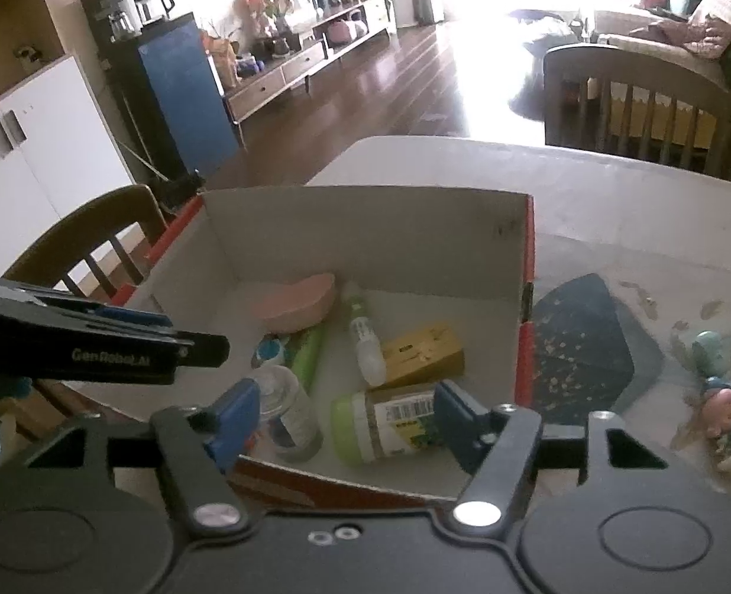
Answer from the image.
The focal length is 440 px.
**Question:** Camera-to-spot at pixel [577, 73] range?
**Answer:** 0.79 m

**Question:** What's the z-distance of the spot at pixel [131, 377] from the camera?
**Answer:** 0.16 m

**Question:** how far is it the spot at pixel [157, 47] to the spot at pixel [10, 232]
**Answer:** 1.11 m

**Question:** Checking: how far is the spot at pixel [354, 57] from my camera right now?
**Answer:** 3.52 m

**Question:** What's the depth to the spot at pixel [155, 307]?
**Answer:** 0.33 m

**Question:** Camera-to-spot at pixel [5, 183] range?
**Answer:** 1.25 m

